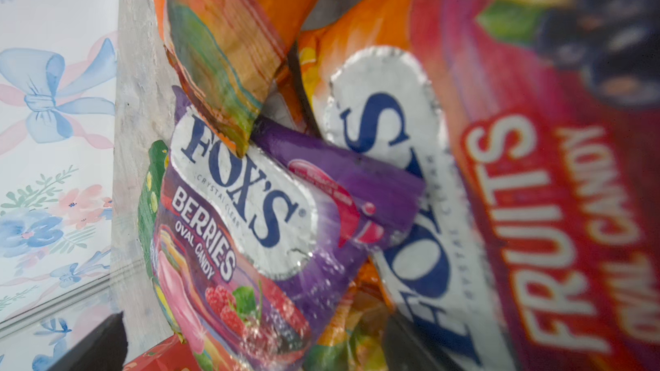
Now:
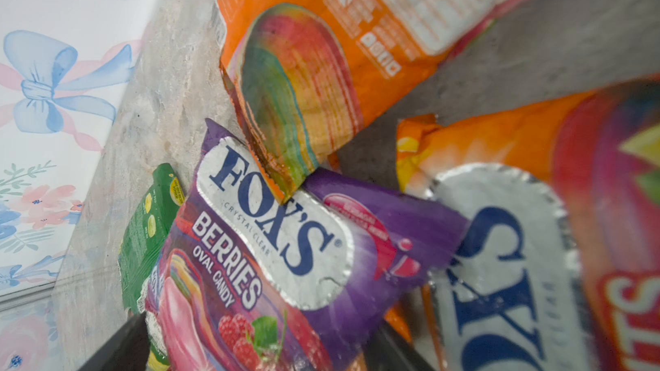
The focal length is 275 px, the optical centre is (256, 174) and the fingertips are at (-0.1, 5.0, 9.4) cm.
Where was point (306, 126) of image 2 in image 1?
[233, 66]
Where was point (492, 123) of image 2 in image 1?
[365, 5]
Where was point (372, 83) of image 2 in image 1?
out of view
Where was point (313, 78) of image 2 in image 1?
[223, 13]
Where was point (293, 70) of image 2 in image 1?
[205, 13]
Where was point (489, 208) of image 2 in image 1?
[372, 96]
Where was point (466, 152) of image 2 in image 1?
[347, 45]
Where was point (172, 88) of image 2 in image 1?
[145, 69]
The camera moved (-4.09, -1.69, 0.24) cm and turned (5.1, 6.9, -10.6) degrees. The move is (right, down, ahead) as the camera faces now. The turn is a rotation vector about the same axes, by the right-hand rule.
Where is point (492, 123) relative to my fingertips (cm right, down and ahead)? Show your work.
Match in image 1: (365, 5)
Lens distortion: small
Corrected for the turn = (365, 5) rotated by (-5.1, -6.9, 10.6) degrees = (349, 61)
Parallax in x = 349 - 492 = -143 px
Pixels from centre = 349 - 256 = 93 px
Depth = (focal length * move right - pixels from centre * move ahead) / parallax = (275 * (-4.09) - 93 * 0.24) / (-143) = (-1124.75 - 22.32) / (-143) = -1147.07 / (-143) = 8.0 cm
Right of the camera = (x - centre x) * depth / focal length = (492 - 256) * 8.0 / 275 = 6.9 cm
Down from the camera = (y - centre y) * depth / focal length = (123 - 174) * 8.0 / 275 = -1.5 cm
From the fingertips = (right, down, depth) - fingertips = (6.9, -1.5, 8.0) - (-0.1, 5.0, 9.4) = (7.0, -6.5, -1.4) cm
Between the fingers? no
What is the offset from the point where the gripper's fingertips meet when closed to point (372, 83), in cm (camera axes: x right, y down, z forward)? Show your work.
Match in image 1: out of view, so can't triangulate
Depth: about 9.2 cm
Right of the camera: about 3.9 cm
Down from the camera: about -2.9 cm
From the fingertips = (right, down, depth) - fingertips = (3.9, -2.9, 9.2) - (-0.1, 5.0, 9.4) = (4.0, -7.9, -0.2) cm
Between the fingers? no
